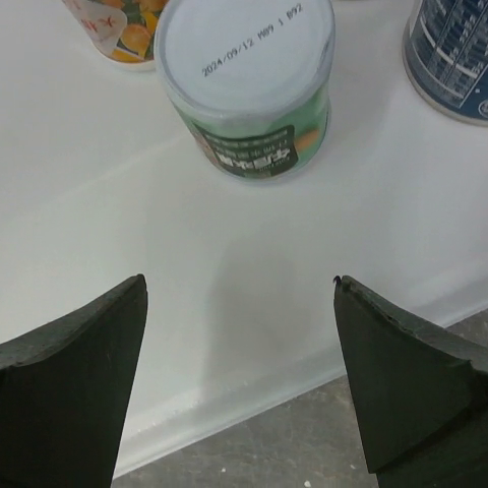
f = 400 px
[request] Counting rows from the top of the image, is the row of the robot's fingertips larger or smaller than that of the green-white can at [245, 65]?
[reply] larger
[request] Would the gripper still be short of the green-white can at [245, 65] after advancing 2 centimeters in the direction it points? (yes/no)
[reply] yes
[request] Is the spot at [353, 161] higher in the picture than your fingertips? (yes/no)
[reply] yes
